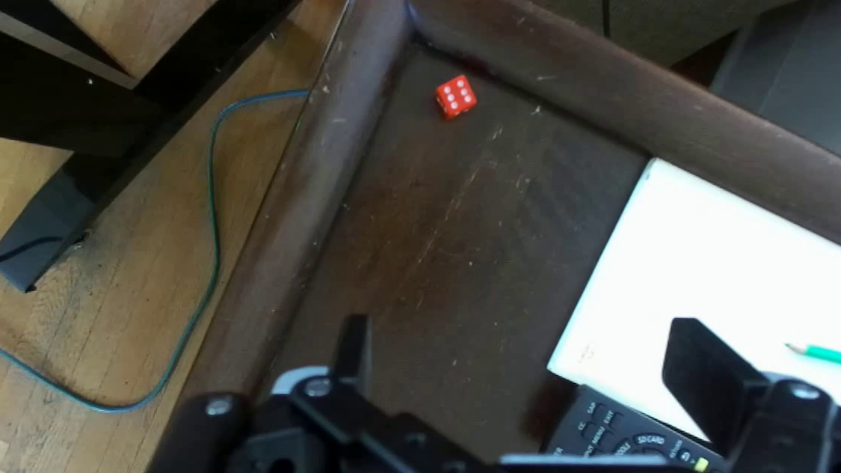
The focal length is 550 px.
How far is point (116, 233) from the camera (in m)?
0.925
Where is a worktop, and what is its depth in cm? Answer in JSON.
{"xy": [439, 248], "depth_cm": 29.0}
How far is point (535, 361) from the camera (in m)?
0.299
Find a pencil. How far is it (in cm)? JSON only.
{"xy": [838, 358], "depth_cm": 29.3}
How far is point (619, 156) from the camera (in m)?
0.288
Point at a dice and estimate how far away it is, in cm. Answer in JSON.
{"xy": [456, 96], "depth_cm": 27.0}
